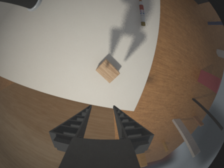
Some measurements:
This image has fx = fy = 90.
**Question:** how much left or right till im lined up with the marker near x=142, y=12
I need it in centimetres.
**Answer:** right by 13.8 centimetres

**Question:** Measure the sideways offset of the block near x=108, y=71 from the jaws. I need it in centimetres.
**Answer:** right by 1.6 centimetres

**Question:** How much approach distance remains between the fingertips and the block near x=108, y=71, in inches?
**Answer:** 4.0 inches

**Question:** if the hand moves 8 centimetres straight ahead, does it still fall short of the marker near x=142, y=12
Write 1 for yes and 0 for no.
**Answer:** 0

